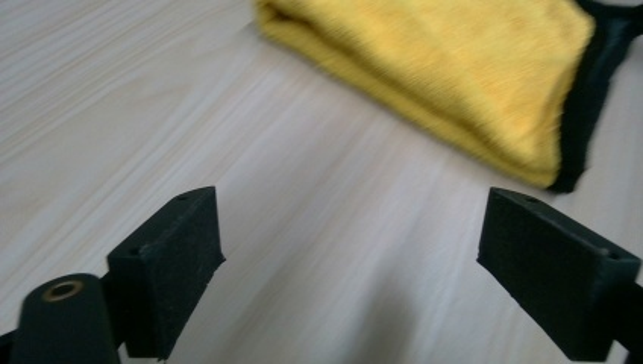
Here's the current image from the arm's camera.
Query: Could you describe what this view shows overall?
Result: A pale surface with a wood-grain look fills most of the view, and a folded yellow cloth with a dark edge lies on it near the top. Two dark gripper fingers reach in from the left and right sides. The picture is a little blurry.
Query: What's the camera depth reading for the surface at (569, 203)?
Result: About 15.8 centimeters.
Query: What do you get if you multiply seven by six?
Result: Seven times six is forty-two.
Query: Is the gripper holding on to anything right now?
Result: No, nothing.
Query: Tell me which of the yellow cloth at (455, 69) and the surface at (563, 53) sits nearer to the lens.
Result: The yellow cloth at (455, 69).
